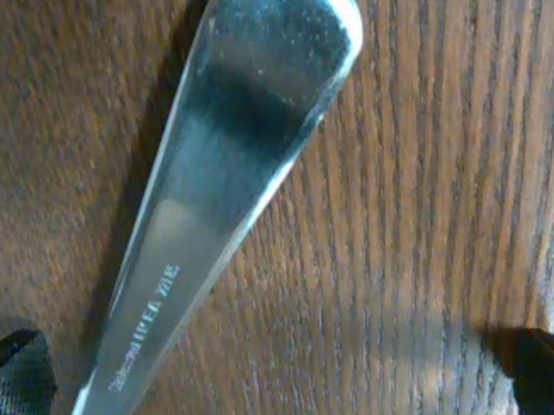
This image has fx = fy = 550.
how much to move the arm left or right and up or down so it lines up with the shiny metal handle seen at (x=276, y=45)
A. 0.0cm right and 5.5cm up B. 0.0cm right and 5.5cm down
A.
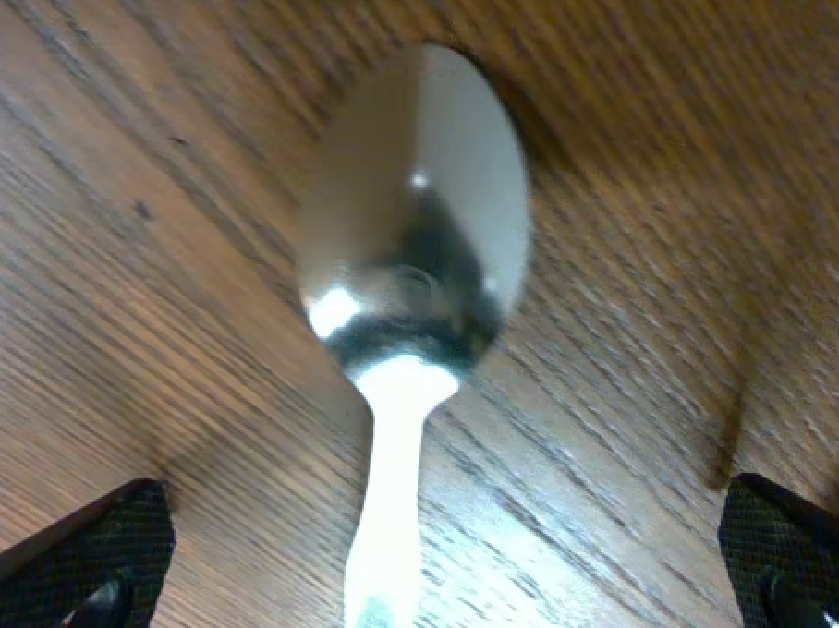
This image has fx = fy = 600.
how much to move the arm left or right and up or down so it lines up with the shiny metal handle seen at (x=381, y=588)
1.1cm left and 1.9cm down
